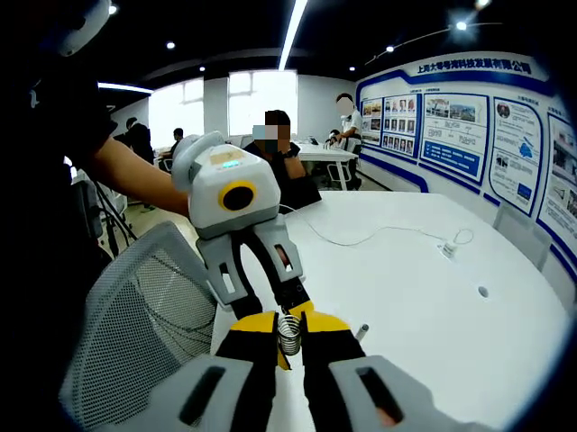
<question>The spot at (258, 79) — depth? No need to be exact.</question>
<answer>Seen from the camera, the spot at (258, 79) lies at a depth of 3.5m.</answer>
<question>Roughly how far is the spot at (185, 85) from the spot at (275, 80) in the actual scene? No need to be exact.</question>
<answer>distance from the spot at (185, 85) to the spot at (275, 80) is roughly 2.3m</answer>
<question>Is the spot at (185, 85) less than 1m from the camera? Yes or no?</question>
<answer>no</answer>
<question>Which has the larger depth value, the spot at (275, 80) or the spot at (326, 300)?</question>
<answer>Between the spot at (326, 300) and the spot at (275, 80), the one that lies farther from the camera is the spot at (275, 80).</answer>
<question>Which is closest to the camera between the spot at (216, 231) and the spot at (423, 126)?</question>
<answer>Between the spot at (216, 231) and the spot at (423, 126), the lens is nearest to the spot at (216, 231).</answer>
<question>distance from camera to the spot at (389, 79)? No need to be exact.</question>
<answer>The camera is separated from the spot at (389, 79) by 2.4m.</answer>
<question>Kindly provide the distance between the spot at (216, 231) and the spot at (389, 79). No need to be exact.</question>
<answer>The 3D distance between the spot at (216, 231) and the spot at (389, 79) comes to 4.0m.</answer>
